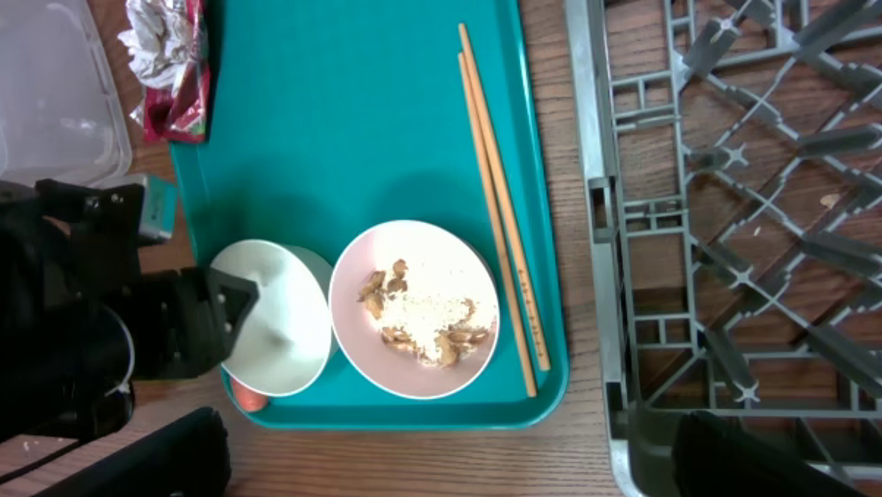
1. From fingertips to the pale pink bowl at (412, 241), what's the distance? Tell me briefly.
Measured at the fingertips, my distance to the pale pink bowl at (412, 241) is 24.6 cm.
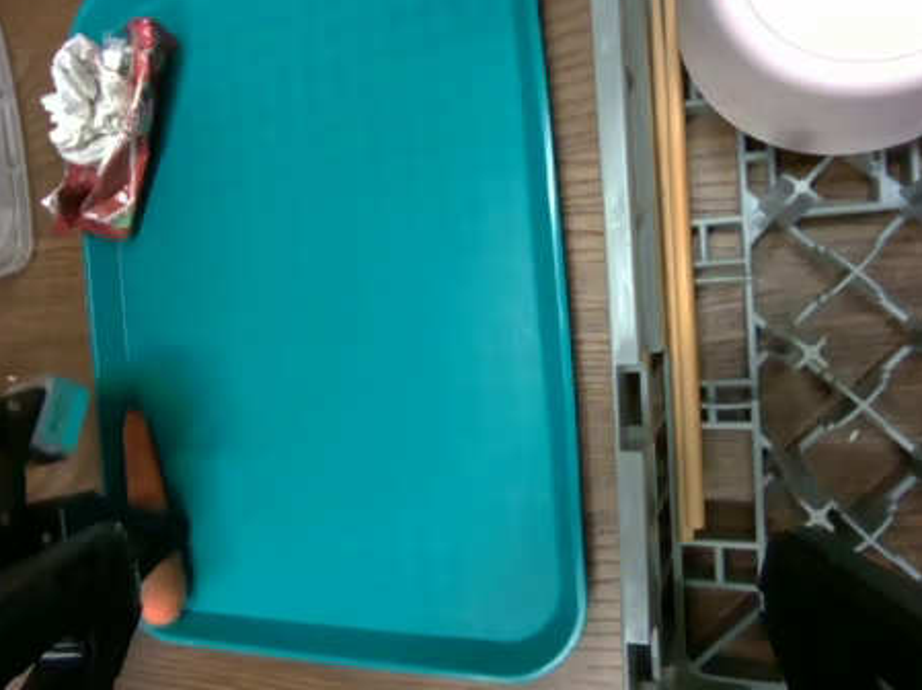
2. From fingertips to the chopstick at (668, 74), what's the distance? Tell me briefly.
Measured at the fingertips, my distance to the chopstick at (668, 74) is 24.9 cm.
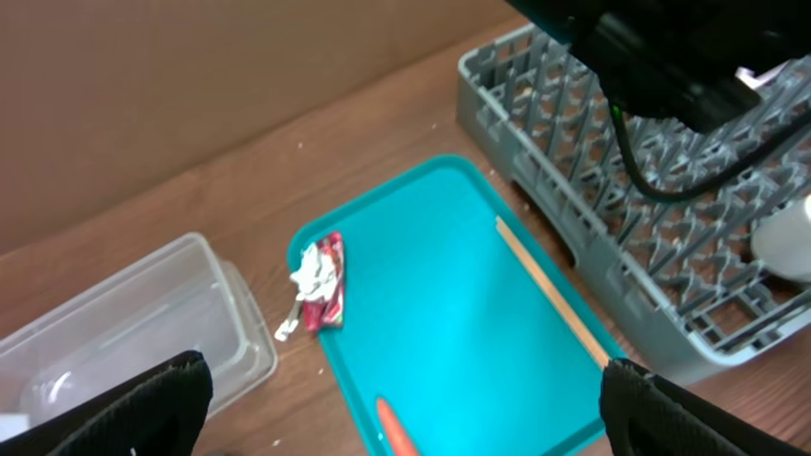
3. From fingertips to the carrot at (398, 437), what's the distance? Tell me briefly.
Measured at the fingertips, my distance to the carrot at (398, 437) is 40.7 cm.
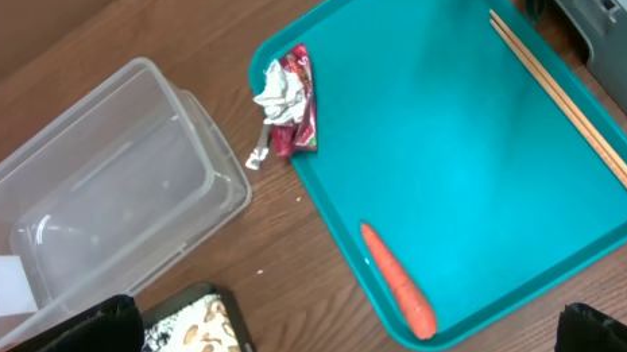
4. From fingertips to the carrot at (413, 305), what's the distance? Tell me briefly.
Measured at the fingertips, my distance to the carrot at (413, 305) is 34.9 cm.
